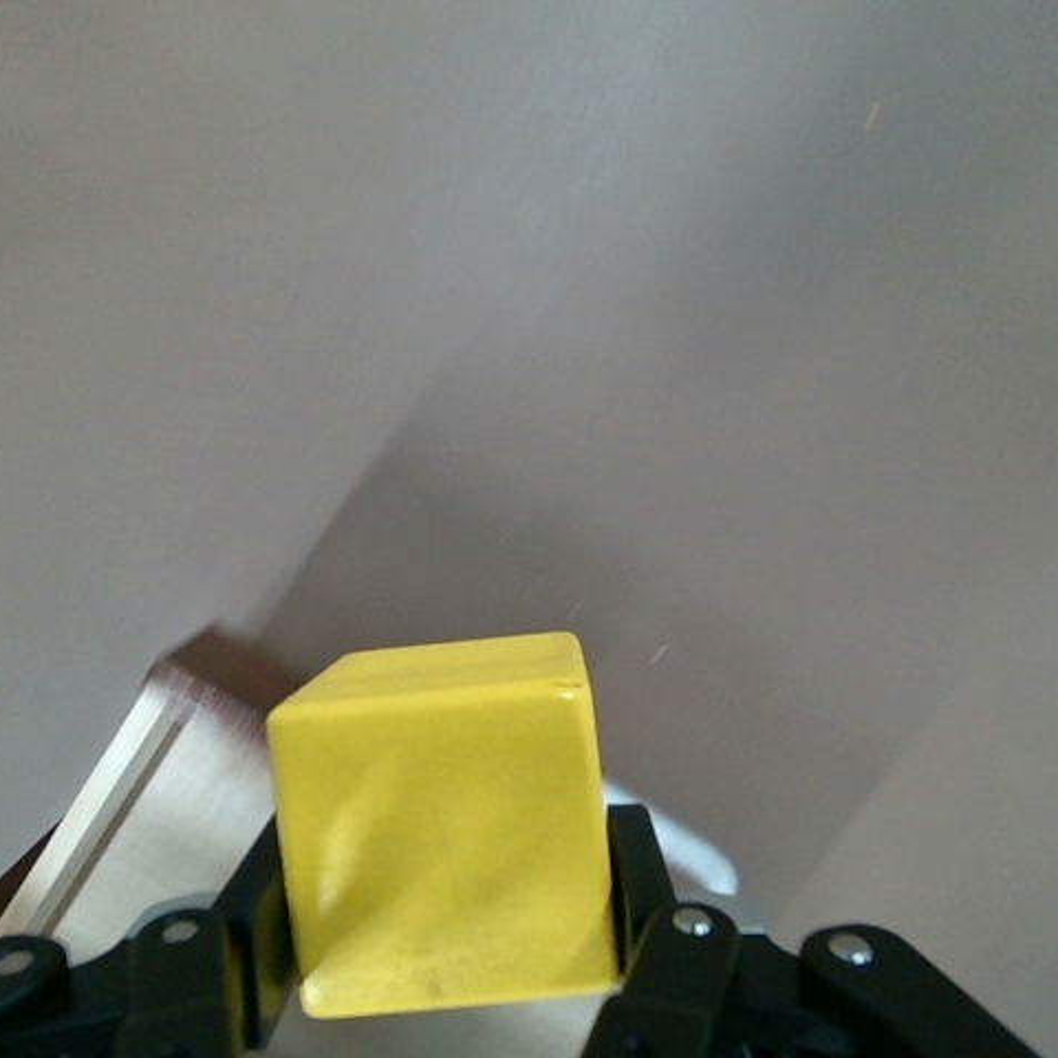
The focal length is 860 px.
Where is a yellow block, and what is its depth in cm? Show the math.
Location: (437, 776)
Endpoints: (280, 843), (602, 809)
Apparent span = sqrt((602 - 280)^2 + (843 - 809)^2) = 324 px
Physical span: about 5.0 cm
Distance from the camera = focal length * physical span / apparent span = 860 * 5.0 / 324 = 13.3 cm
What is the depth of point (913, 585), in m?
0.48
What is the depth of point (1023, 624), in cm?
48.6
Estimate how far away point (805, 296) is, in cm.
45.9
